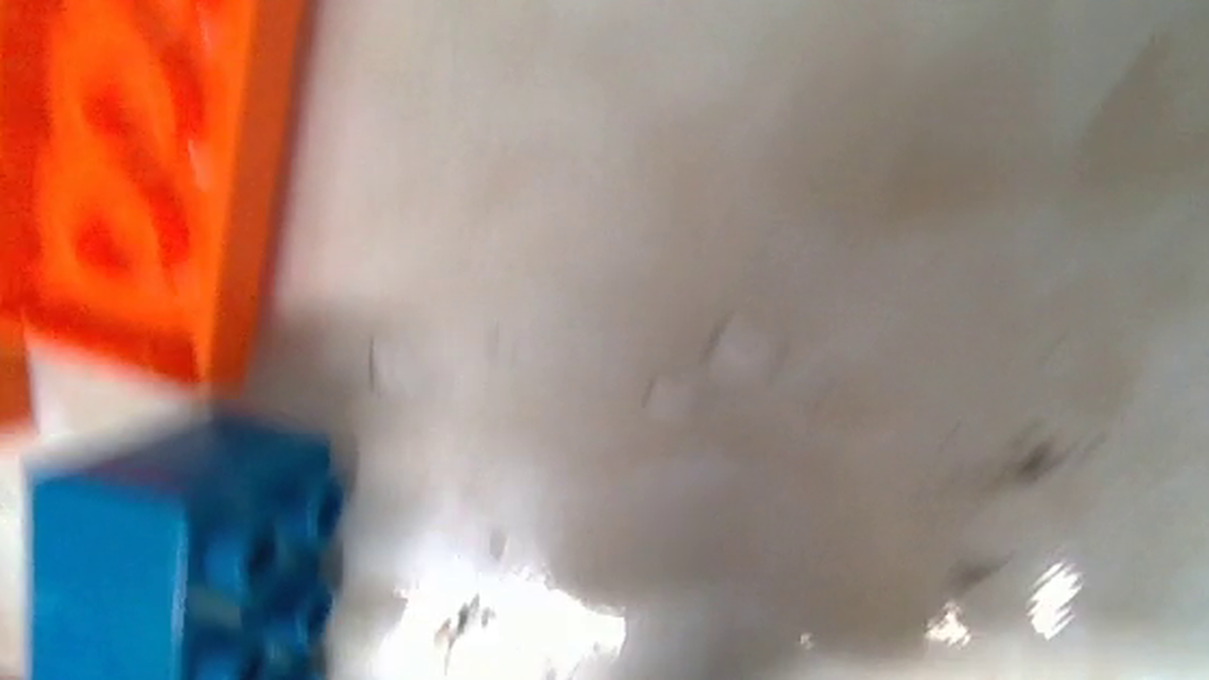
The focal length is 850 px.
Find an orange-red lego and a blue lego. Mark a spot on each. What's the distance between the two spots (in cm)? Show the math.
Orange-red lego: at (141, 33), depth ≈ 9.8 cm
Blue lego: at (180, 547), depth ≈ 9.2 cm
Difference in the image plane ≈ 6.0 cm
Depth difference = 9.8 − 9.2 = 0.6 cm
Straight-line distance = √(difference in the image plane² + depth difference²) = √(6.0² + 0.6²) = 6.0 cm
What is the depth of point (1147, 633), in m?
0.115
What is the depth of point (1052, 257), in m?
0.104
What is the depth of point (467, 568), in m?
0.124
